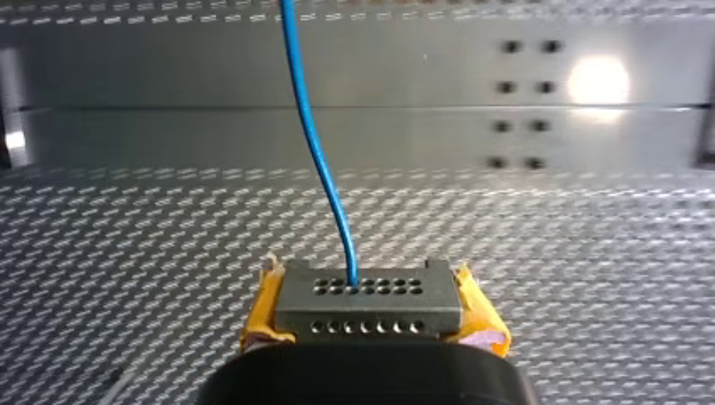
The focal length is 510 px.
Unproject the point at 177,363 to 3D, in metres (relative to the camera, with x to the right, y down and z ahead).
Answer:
(-0.178, 0.144, 0.499)

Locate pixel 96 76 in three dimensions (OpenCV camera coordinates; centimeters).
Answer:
(-21.9, -11.6, 42.4)

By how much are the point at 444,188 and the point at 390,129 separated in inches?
2.68

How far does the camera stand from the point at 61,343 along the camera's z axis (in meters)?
0.50

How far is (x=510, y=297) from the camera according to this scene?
18.03 inches

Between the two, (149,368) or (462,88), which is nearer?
(462,88)

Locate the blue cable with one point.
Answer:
[312, 147]

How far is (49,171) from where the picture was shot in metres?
0.45

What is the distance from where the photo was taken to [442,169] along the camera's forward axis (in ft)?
1.40

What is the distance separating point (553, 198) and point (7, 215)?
0.49 metres

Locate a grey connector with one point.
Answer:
[368,306]

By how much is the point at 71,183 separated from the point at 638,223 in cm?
49.2

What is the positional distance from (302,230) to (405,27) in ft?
0.62

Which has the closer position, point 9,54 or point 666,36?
point 666,36

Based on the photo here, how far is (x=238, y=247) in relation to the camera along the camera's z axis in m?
0.46

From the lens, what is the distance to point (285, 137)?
1.406ft

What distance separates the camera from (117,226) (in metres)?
0.46

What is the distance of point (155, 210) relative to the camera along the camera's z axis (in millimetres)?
455
